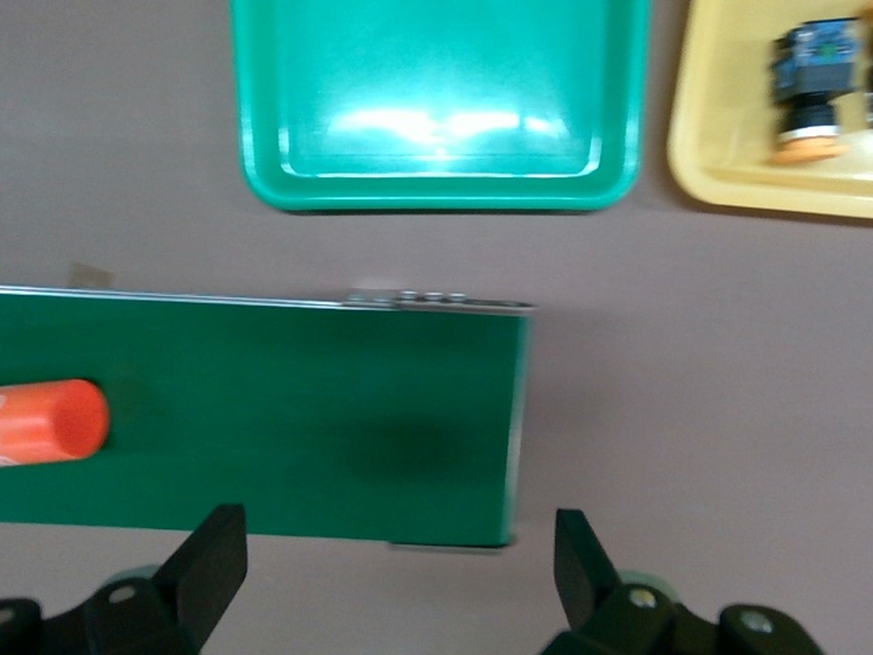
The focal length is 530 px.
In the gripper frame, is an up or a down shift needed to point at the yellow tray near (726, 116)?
up
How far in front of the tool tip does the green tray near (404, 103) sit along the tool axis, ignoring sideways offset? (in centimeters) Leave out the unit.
20.7
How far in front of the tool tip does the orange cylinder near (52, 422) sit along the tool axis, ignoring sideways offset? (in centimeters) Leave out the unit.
12.6
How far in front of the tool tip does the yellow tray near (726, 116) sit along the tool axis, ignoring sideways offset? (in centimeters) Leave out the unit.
20.3
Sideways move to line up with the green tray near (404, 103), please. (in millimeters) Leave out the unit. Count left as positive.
11
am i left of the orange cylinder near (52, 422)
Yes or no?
no
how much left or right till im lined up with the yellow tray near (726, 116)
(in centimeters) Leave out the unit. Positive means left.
-20.3
